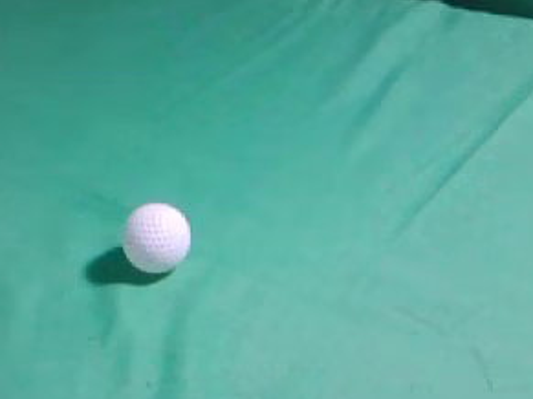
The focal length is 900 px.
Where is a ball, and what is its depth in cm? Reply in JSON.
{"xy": [156, 242], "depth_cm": 51.4}
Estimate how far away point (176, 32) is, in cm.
79.6
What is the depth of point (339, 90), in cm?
67.1
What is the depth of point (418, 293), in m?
0.490
